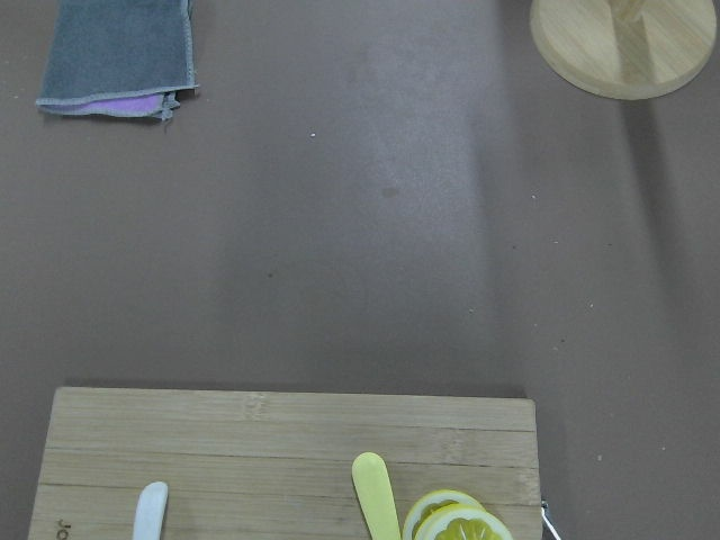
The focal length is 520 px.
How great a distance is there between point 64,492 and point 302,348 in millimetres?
180

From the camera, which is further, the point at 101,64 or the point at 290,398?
the point at 101,64

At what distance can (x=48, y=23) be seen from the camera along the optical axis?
1.556 ft

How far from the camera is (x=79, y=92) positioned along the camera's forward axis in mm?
438

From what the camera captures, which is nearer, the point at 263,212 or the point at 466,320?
the point at 466,320

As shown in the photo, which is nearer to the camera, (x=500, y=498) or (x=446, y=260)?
(x=500, y=498)

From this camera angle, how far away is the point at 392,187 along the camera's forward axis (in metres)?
0.409

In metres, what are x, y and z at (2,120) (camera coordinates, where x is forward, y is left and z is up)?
(0.447, 0.309, 0.127)

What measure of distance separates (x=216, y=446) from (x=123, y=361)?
3.93 inches

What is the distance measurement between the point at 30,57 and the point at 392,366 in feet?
1.380

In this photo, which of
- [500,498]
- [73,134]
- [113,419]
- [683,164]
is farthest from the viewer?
[73,134]

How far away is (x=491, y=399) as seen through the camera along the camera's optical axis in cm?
34.2

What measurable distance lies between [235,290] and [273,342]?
0.050 m

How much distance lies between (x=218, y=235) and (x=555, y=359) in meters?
0.266

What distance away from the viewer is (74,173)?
428 millimetres

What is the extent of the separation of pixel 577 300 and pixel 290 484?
0.235 m

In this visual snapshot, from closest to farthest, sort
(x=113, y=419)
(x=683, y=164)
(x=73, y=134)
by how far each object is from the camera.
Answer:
(x=113, y=419) < (x=683, y=164) < (x=73, y=134)

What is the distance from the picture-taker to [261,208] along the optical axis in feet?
1.345

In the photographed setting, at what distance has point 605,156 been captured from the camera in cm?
40.5

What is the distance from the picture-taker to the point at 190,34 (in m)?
0.451

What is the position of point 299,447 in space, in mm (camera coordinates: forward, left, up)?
(341, 40, -117)

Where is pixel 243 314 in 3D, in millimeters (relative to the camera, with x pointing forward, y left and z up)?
(386, 88, -34)

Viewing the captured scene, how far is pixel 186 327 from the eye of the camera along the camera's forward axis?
0.386 meters
